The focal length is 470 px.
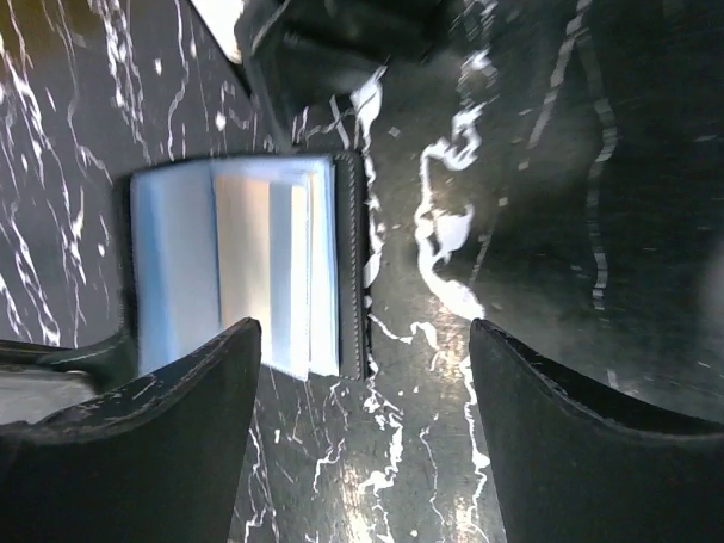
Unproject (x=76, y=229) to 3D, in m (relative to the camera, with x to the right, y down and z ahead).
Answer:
(-0.187, -0.027, 0.308)

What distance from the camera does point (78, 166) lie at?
0.29 meters

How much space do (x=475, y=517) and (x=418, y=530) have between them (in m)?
0.03

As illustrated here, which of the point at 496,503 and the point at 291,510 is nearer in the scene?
the point at 496,503

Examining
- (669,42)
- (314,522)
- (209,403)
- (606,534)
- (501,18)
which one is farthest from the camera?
(314,522)

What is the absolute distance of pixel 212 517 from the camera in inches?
4.08

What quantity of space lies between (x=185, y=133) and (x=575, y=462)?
0.750 feet

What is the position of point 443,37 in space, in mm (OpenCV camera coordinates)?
(29, -82, 164)

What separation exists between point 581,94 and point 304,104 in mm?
91

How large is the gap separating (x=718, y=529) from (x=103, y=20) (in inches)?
12.26

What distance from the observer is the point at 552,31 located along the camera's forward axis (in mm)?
146

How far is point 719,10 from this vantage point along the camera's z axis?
12.5 centimetres

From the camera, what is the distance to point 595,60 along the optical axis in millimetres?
142

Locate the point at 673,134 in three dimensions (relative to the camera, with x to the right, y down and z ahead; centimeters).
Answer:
(9.3, -4.1, 13.6)

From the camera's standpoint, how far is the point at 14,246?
14.01 inches

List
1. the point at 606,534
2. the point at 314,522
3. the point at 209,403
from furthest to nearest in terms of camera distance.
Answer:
the point at 314,522, the point at 209,403, the point at 606,534

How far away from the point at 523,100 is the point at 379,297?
0.312ft

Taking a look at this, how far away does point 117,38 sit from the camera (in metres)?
0.25

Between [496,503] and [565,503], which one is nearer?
[565,503]

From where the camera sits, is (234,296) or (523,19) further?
(234,296)

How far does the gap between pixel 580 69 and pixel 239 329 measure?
13.2 centimetres

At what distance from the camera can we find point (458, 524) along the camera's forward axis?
8.24 inches

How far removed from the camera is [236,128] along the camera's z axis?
0.722 ft
